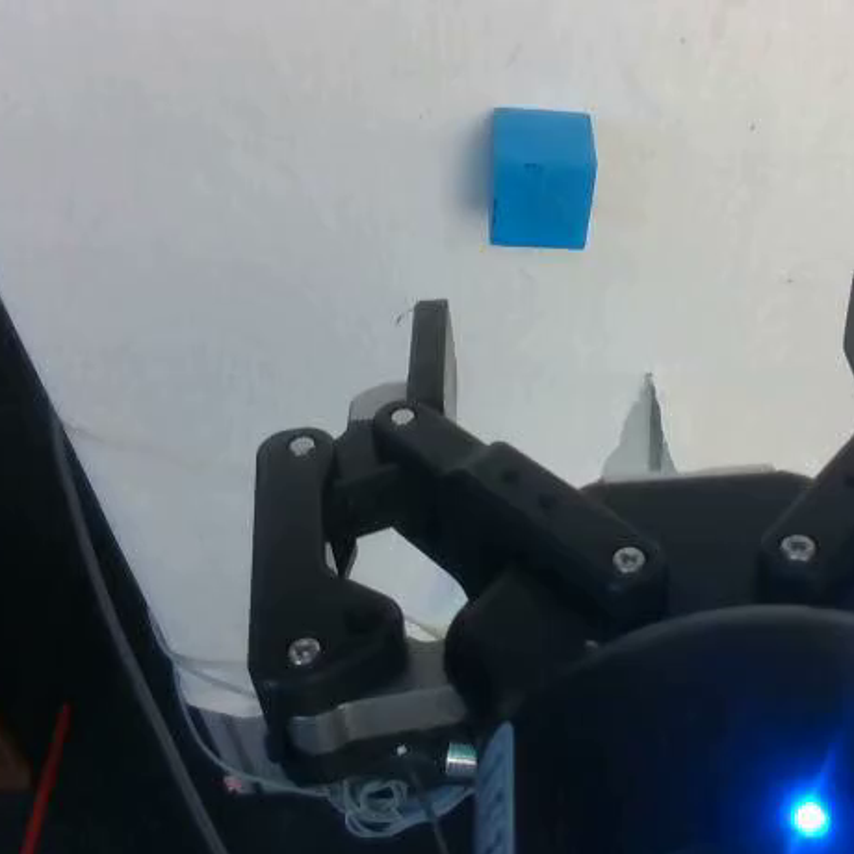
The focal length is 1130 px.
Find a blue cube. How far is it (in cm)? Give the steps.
Location: (543, 177)
Opposite edges: (543, 110), (543, 247)
Apparent span = 247 - 110 = 137 px
True span: about 6.7 cm
Depth = focal length * true span / apparent span = 1130 * 6.7 / 137 = 55.3 cm
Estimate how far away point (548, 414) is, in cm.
72.7
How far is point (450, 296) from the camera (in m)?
0.657
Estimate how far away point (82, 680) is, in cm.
118.8
